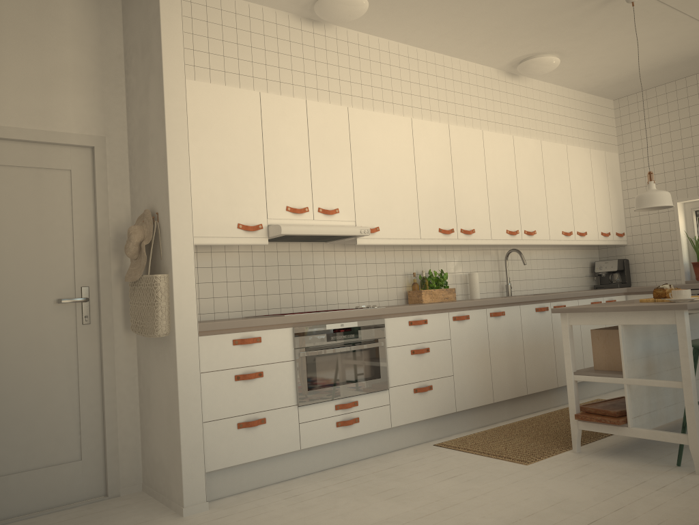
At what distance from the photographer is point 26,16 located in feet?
10.9

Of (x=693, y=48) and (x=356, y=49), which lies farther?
(x=693, y=48)

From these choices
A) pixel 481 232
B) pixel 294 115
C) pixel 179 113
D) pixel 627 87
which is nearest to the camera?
pixel 179 113

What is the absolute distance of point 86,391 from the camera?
11.0 feet

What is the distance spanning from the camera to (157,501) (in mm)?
3230

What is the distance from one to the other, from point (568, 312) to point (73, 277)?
9.36 ft

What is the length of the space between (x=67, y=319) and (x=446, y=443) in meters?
2.45

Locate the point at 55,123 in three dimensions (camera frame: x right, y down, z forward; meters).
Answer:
(-1.63, -0.74, 3.35)

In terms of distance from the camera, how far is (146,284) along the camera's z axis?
10.3ft

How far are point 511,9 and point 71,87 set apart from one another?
2.88 meters

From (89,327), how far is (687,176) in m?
5.40

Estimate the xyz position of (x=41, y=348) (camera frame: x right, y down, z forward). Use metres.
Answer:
(-1.65, 0.49, 3.23)

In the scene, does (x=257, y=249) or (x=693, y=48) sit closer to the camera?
(x=257, y=249)

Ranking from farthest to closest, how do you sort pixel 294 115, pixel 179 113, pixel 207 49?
pixel 294 115
pixel 207 49
pixel 179 113

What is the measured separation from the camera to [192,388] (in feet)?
9.99

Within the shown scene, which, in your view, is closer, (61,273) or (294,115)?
(61,273)

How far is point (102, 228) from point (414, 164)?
2.24m

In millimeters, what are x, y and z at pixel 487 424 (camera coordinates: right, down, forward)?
(1019, 1228, 4482)

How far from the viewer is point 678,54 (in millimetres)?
5188

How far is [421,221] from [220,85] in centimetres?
176

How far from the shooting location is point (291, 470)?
136 inches

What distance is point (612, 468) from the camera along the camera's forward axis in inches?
128

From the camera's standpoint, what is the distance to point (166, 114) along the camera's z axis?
10.2 feet
